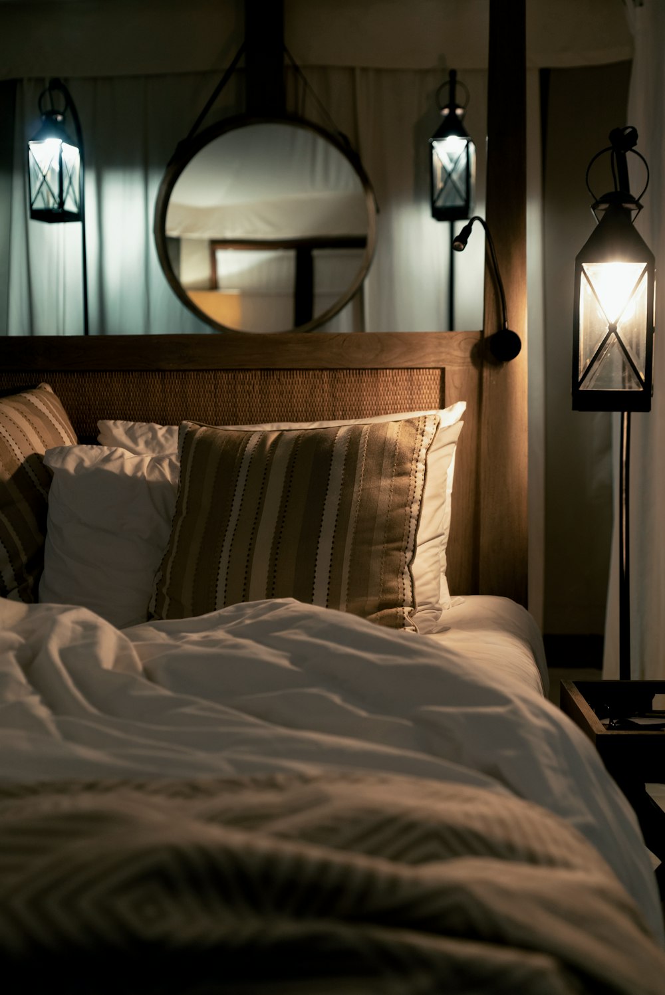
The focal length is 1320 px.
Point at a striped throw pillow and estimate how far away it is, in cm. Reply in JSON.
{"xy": [296, 520], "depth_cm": 235.6}
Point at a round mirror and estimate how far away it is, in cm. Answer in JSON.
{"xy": [264, 225], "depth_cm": 343.7}
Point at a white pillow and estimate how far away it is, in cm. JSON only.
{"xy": [429, 506], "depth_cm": 250.6}
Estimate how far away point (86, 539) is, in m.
2.50
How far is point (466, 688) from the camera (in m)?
1.86
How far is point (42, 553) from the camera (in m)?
2.56
